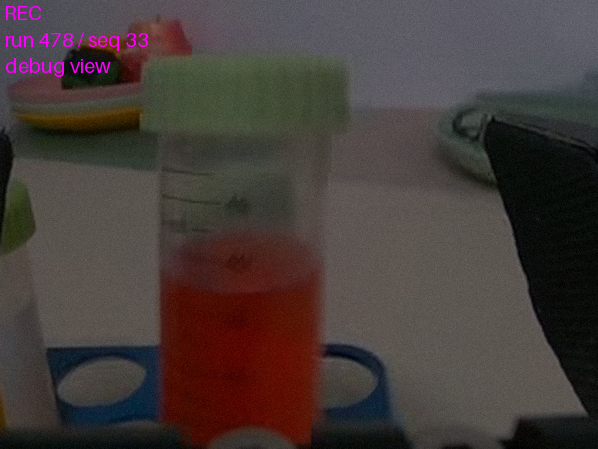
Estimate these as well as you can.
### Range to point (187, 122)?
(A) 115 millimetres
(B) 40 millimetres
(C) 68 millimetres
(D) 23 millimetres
(A) 115 millimetres

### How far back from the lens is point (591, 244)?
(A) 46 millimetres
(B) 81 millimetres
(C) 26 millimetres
(B) 81 millimetres

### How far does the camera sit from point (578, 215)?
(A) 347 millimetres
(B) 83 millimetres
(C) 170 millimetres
(B) 83 millimetres

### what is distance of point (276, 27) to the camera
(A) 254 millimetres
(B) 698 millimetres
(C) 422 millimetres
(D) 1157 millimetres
(B) 698 millimetres

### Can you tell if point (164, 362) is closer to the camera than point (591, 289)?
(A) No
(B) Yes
(A) No

